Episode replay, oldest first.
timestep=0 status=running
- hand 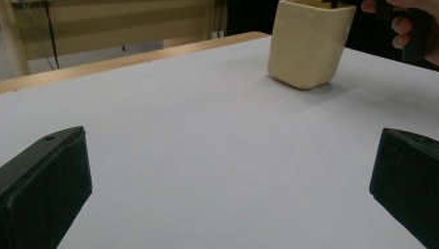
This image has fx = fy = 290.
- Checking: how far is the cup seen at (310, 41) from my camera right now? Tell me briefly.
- Somewhere near 38.0 cm.
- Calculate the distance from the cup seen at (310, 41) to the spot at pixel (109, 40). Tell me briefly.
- Around 146.6 cm.
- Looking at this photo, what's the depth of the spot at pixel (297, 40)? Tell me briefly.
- About 39.0 cm from the camera.
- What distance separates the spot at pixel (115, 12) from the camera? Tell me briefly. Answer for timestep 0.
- The spot at pixel (115, 12) sits about 154.4 cm away.
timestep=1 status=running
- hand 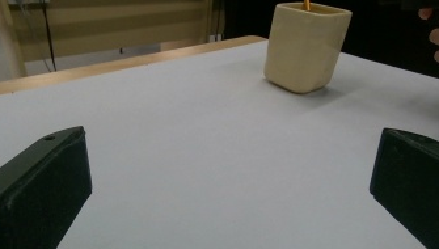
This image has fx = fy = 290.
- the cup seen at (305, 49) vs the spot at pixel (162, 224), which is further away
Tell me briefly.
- The cup seen at (305, 49), by depth.
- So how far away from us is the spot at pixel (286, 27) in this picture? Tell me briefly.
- It's 39.5 cm away.
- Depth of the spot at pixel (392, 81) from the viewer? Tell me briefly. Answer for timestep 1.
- Estimated at 49.7 cm.
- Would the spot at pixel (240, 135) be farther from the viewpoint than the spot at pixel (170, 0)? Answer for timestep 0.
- no
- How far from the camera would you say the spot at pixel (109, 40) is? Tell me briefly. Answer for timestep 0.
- 158.8 cm from the camera.
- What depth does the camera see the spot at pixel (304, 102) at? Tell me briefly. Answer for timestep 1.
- Close to 40.4 cm.
